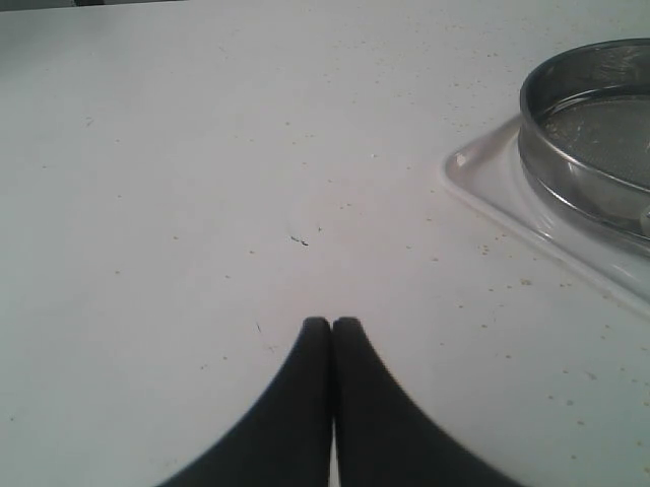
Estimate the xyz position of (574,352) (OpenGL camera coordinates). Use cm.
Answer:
(12.8, -6.7, -25.8)

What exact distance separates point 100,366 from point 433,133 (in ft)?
0.96

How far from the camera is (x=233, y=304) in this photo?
294mm

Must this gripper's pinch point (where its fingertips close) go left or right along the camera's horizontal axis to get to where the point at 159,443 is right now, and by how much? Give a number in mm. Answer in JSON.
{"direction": "left", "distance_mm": 79}

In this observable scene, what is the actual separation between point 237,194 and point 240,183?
13 millimetres

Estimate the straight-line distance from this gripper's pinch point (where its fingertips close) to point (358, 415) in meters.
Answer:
0.04

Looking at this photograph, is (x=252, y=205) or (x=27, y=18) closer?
(x=252, y=205)

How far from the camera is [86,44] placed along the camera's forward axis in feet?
1.92

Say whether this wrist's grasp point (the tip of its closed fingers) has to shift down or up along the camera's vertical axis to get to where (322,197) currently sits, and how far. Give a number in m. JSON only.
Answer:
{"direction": "up", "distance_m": 0.049}

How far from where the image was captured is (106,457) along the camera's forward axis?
235mm

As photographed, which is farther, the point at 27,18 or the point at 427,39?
the point at 27,18

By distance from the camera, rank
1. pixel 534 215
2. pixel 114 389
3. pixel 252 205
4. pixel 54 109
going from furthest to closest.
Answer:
pixel 54 109 → pixel 252 205 → pixel 534 215 → pixel 114 389

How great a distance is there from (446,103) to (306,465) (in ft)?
1.36

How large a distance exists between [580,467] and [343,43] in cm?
44.9

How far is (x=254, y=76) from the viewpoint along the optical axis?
50.2 cm

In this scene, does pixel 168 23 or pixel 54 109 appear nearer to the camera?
pixel 54 109

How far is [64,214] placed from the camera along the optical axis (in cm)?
36.4

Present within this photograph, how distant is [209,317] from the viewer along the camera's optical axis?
0.946 feet

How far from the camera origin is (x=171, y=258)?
12.78 inches

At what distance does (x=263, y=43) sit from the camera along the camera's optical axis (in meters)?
0.56

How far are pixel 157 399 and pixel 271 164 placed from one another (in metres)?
0.20

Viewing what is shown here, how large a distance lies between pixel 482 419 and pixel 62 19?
676mm

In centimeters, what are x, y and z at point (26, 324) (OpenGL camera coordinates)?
(-17.3, -6.0, -29.4)

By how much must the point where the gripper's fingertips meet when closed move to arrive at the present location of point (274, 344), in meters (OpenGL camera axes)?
(-0.028, -0.035, -0.152)

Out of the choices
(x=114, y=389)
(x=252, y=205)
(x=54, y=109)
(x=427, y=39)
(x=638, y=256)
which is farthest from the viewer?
(x=427, y=39)

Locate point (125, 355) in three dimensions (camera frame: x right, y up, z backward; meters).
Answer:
(-0.108, -0.073, -0.274)

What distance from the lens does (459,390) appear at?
247mm
